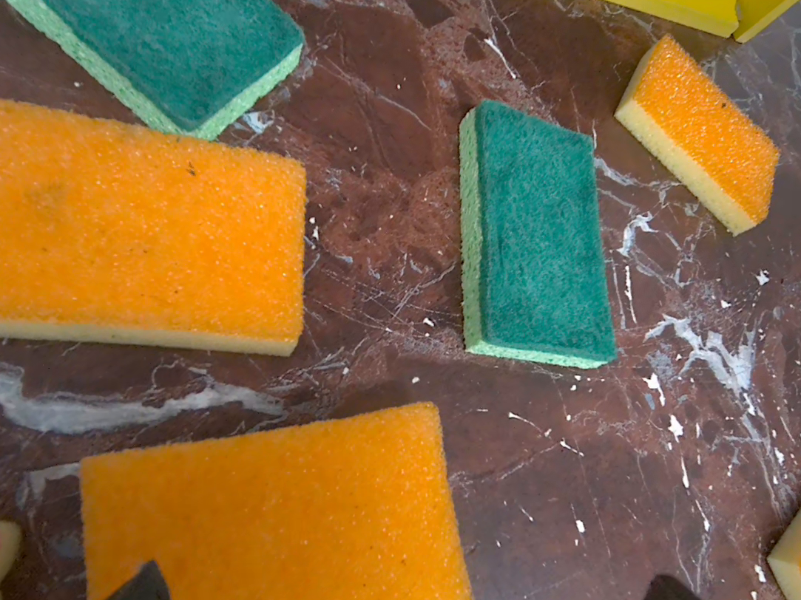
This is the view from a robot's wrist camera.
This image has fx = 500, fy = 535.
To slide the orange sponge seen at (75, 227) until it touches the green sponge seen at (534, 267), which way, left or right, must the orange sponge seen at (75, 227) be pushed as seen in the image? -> right
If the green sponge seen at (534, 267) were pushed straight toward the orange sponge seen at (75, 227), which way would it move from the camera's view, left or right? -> left
